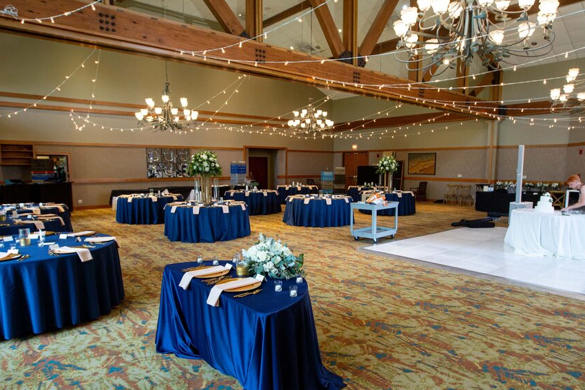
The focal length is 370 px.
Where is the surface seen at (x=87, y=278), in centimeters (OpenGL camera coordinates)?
(-202, -84, -362)

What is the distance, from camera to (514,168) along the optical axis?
14.3 meters

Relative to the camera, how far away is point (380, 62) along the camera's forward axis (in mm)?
13953

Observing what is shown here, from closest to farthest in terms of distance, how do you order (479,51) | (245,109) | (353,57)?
(479,51)
(353,57)
(245,109)

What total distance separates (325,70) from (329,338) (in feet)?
20.5

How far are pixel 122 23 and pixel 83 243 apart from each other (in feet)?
11.7

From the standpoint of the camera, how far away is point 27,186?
34.5 ft

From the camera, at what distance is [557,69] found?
42.6 ft

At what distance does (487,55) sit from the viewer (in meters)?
4.76

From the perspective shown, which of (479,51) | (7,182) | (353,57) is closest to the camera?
(479,51)

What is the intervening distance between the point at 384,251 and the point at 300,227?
11.2ft

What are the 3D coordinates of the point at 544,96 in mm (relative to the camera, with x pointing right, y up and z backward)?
(9121, 3539, -13384)

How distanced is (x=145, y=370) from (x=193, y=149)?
13.1m

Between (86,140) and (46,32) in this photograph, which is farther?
(86,140)

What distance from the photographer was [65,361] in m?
2.90

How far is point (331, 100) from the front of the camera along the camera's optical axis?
2030cm

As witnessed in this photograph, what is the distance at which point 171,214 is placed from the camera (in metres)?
7.79

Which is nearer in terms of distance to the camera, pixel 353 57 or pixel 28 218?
pixel 28 218

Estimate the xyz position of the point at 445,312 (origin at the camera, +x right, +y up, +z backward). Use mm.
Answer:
(1612, -1243, -3757)

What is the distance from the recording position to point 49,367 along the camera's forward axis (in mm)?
2802

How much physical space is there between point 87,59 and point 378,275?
492 inches

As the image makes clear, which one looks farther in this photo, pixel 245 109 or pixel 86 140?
pixel 245 109

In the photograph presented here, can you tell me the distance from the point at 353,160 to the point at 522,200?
9.06m
